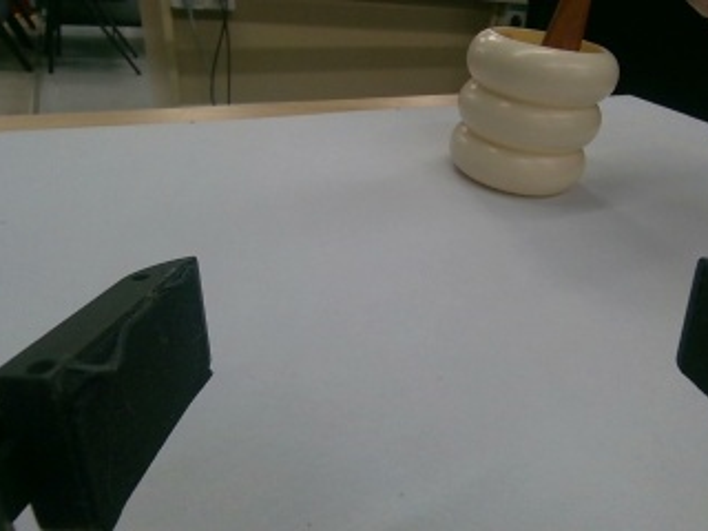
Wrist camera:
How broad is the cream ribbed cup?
Approximately 0.098 metres.
